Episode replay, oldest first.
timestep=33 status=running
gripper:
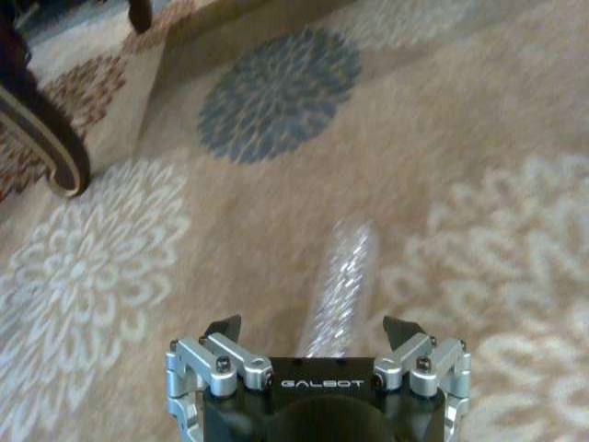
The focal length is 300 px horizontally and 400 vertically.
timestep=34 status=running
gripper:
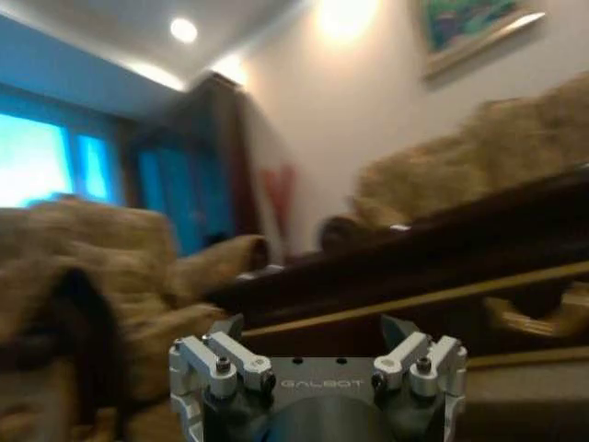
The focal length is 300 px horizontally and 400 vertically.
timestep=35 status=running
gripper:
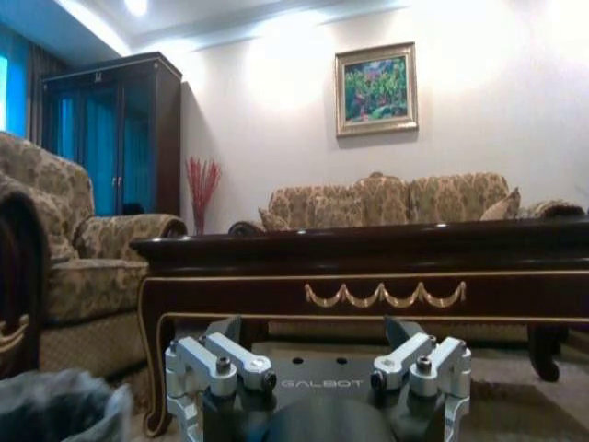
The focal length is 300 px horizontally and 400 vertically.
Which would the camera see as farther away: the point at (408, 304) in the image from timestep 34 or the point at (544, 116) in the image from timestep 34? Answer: The point at (544, 116) in the image from timestep 34
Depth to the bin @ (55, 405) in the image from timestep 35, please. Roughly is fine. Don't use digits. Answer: Fifty-six centimetres
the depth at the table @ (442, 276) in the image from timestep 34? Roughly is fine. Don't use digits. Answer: Fifty-one centimetres
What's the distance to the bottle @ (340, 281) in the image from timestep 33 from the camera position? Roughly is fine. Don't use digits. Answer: Thirty-eight centimetres
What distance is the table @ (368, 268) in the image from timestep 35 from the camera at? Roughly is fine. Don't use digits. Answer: Eighty-seven centimetres
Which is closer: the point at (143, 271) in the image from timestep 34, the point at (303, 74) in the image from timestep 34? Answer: The point at (143, 271) in the image from timestep 34
